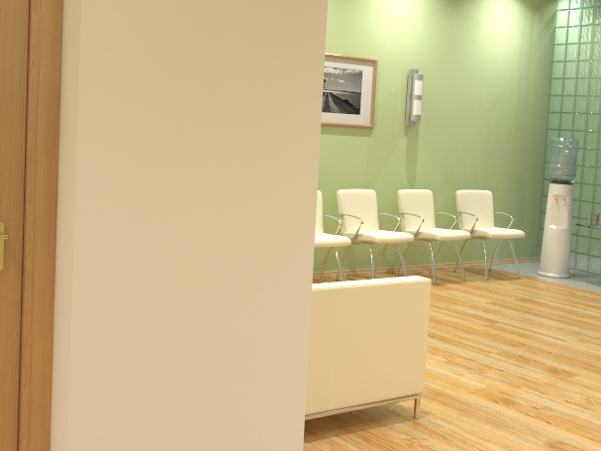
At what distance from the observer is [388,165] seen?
8.99 metres

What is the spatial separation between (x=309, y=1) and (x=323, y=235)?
4741 millimetres

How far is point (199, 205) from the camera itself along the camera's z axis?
3.23 metres

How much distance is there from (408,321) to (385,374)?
0.29 m

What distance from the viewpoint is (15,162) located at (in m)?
2.86

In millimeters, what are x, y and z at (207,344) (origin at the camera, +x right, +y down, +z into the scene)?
(-343, 441, 3324)

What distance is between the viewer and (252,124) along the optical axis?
331 cm

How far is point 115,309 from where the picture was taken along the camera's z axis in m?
3.10

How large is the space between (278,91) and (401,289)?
1.46 m

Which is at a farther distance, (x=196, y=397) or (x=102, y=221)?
(x=196, y=397)

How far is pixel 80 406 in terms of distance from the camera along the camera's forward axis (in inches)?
121

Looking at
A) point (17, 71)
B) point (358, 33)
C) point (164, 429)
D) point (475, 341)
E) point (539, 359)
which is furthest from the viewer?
point (358, 33)

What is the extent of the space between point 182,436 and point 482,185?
704 cm

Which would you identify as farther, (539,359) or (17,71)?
(539,359)

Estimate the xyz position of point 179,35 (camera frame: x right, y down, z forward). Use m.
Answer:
(-0.42, -0.67, 3.10)

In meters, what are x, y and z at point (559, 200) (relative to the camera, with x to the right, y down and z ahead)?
(2.80, -0.27, 9.27)

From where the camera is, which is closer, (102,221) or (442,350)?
(102,221)

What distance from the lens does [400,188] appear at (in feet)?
29.9

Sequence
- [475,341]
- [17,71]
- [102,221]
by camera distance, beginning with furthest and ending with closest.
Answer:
[475,341] → [102,221] → [17,71]

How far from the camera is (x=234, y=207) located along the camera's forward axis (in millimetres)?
3312

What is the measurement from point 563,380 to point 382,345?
1656mm

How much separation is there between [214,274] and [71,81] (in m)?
0.86

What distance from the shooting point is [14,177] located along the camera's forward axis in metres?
2.87
